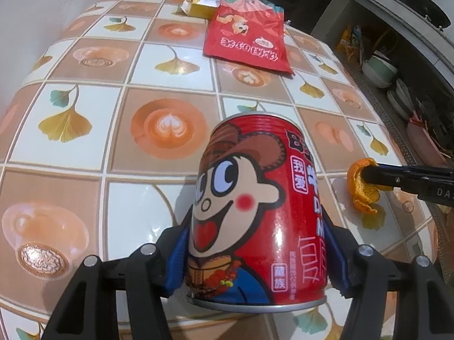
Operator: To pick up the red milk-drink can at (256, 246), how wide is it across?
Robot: 2.2 in
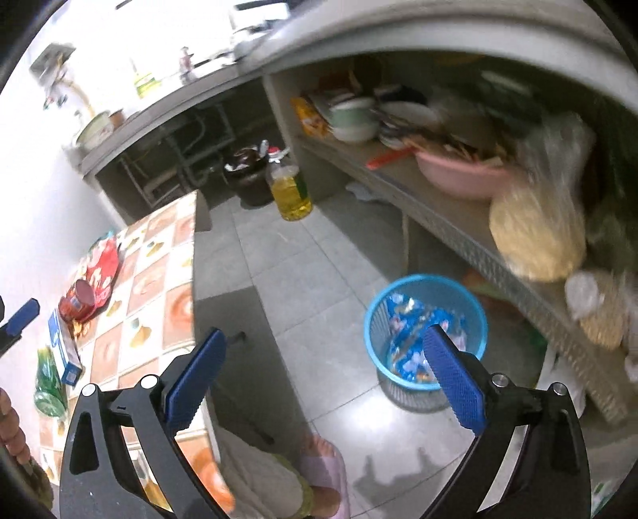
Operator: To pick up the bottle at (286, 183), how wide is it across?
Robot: 5.9 in
